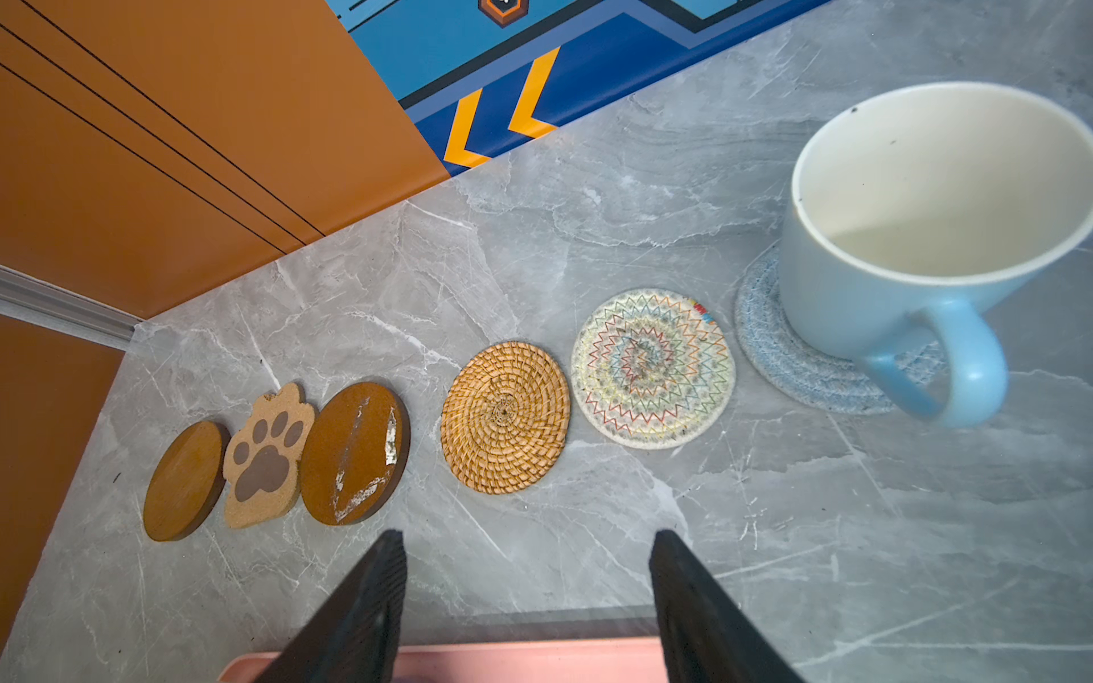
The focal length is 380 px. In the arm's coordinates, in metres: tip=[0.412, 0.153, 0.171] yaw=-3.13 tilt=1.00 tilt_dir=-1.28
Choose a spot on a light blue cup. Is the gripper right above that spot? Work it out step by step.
Light blue cup: at (942, 181)
Going straight down, the gripper lands at: (639, 542)
Gap right in the image ≈ 0.163 m
Gap up in the image ≈ 0.133 m
Image right, in the arm's axes = (cos(yaw), sin(yaw)) = (cos(-3.13), sin(-3.13)) = (-1.000, -0.012)
Image up, in the arm's axes = (-sin(yaw), cos(yaw)) = (0.012, -1.000)
Move = gap right · image right + gap up · image up = 0.163 · (-1.000, -0.012) + 0.133 · (0.012, -1.000) = (-0.161, -0.135) m
Target = tip + move = (0.412, 0.153) + (-0.161, -0.135) = (0.251, 0.018) m
Length of the move = √((-0.161)² + (-0.135)²) = 0.210 m
Lined up (within 0.02 m)? 0.210 ≥ 0.02, so no
